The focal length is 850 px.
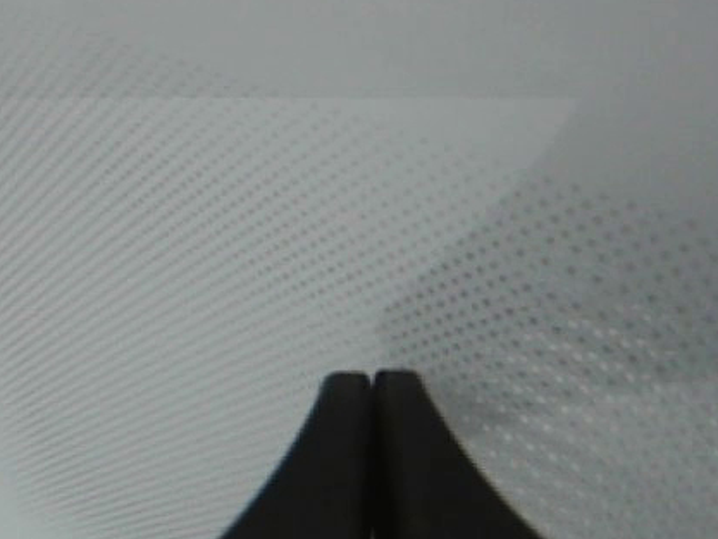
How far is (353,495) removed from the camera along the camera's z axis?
0.087 metres

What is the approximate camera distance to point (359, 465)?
0.305 ft

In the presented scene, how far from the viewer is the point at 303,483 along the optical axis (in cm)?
8.9

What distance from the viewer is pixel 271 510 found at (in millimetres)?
84
